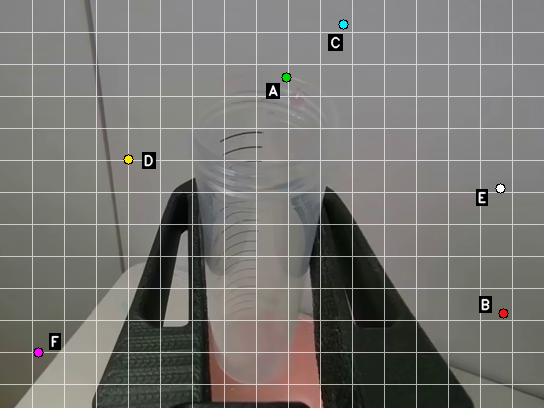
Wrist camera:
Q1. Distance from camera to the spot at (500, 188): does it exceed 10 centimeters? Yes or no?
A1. Yes

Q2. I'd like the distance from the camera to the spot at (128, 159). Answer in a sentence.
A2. The spot at (128, 159) appears at a camera distance of 33 centimeters.

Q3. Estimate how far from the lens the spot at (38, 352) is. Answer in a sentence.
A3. The distance between the lens and the spot at (38, 352) is 65 centimeters.

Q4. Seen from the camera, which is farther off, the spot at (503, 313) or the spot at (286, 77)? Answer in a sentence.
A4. Between the spot at (286, 77) and the spot at (503, 313), the one that lies farther from the camera is the spot at (503, 313).

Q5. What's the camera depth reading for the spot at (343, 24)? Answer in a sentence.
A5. Relative to the camera, the spot at (343, 24) sits at a depth of 24 centimeters.

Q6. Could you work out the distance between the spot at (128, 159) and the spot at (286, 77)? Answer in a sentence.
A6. The actual distance between the spot at (128, 159) and the spot at (286, 77) is close to 15 centimeters.

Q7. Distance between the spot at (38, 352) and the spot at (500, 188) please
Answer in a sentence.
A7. A string stretched from the spot at (38, 352) to the spot at (500, 188) would measure 68 centimeters.

